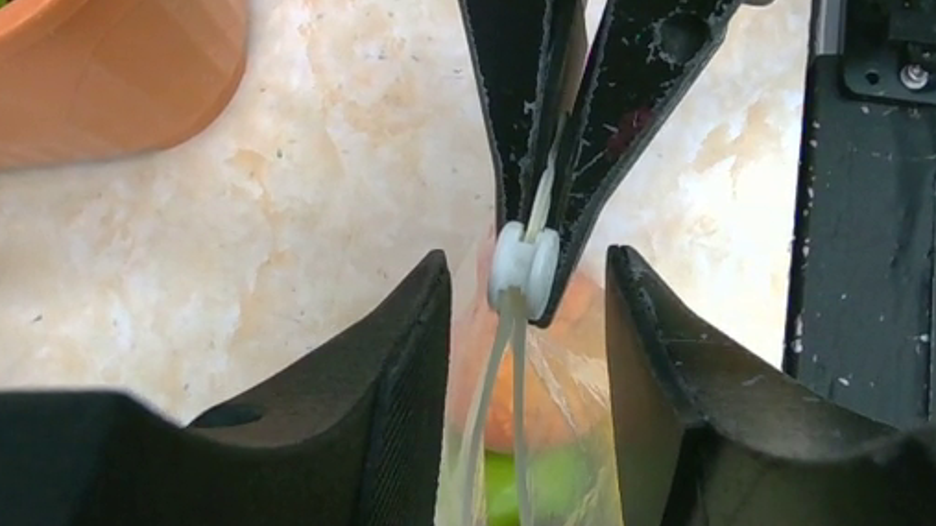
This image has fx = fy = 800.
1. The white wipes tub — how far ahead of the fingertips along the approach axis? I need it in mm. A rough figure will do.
I can't find the white wipes tub in this picture.
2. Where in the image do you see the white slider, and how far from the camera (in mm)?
(525, 268), 151 mm
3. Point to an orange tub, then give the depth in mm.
(106, 71), 306 mm
